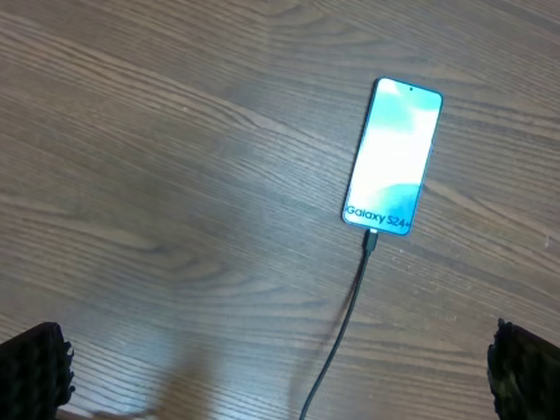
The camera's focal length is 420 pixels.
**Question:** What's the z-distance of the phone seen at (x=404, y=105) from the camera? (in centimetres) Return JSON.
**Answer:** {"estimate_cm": 43.2}

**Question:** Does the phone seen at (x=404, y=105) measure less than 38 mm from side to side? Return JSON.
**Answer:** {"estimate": false}

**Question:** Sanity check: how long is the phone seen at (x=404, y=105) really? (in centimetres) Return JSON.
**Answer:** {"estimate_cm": 15.4}

